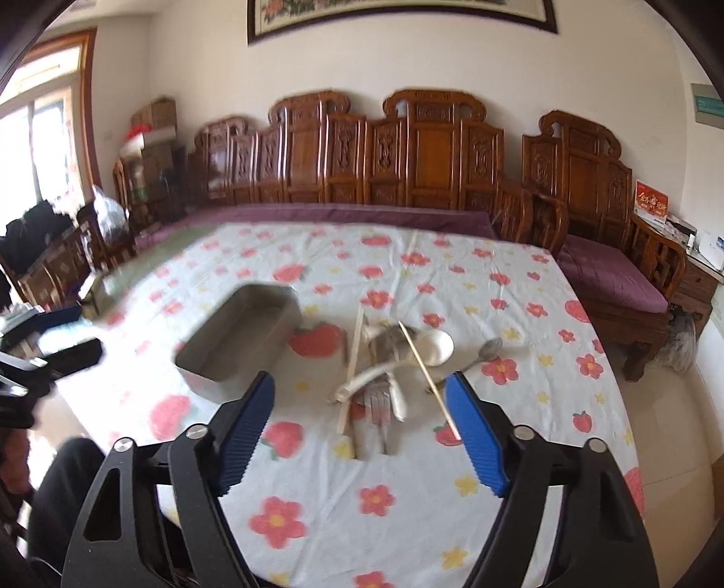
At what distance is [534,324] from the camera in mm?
419

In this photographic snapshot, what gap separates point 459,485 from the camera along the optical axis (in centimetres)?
22.7

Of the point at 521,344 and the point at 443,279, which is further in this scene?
the point at 443,279

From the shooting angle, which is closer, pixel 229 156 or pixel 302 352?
pixel 302 352

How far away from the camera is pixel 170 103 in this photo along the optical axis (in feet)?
4.511

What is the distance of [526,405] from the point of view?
29.5cm

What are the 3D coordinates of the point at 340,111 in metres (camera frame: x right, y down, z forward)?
(-0.107, -1.038, 1.230)

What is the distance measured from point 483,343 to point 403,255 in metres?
0.311

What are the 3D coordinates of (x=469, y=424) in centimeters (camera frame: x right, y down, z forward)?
(3.8, 4.2, 8.6)

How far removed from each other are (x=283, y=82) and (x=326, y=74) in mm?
278

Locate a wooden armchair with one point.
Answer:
(602, 271)

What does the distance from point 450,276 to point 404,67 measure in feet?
4.134

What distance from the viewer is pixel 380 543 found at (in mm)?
184

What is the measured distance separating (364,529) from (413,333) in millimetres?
285

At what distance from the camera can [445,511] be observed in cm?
20.6

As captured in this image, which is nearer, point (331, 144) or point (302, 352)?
point (302, 352)

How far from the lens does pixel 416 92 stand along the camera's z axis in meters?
1.069

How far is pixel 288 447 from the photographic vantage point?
273mm
